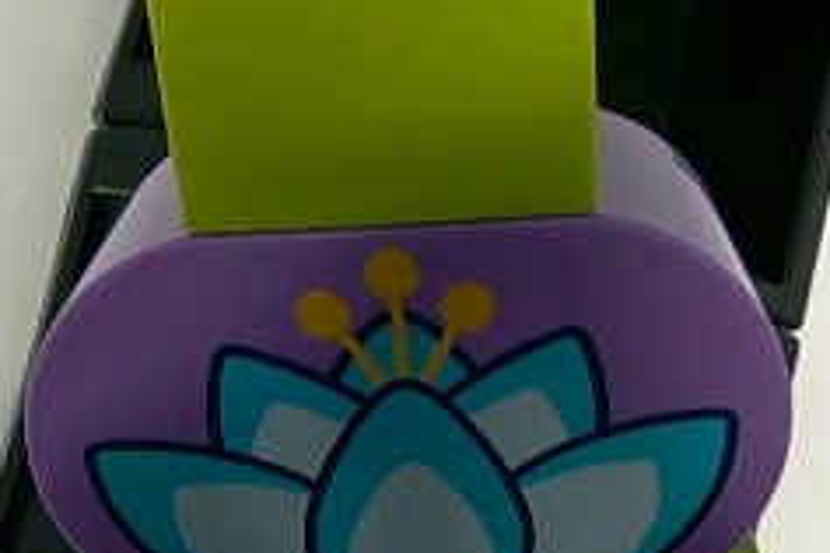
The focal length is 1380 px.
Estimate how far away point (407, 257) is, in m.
0.11
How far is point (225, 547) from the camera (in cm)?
11.9
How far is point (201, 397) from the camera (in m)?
0.11
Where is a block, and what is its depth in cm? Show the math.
Location: (344, 96)
Opposite edges: (167, 106), (594, 84)
Size in pixels = √((594 - 167)² + (106 - 84)²) = 428 px
Actual size ≈ 3.2 cm
Depth = focal length × actual size / size in pixels = 1380 × 3.2 / 428 = 10.3 cm
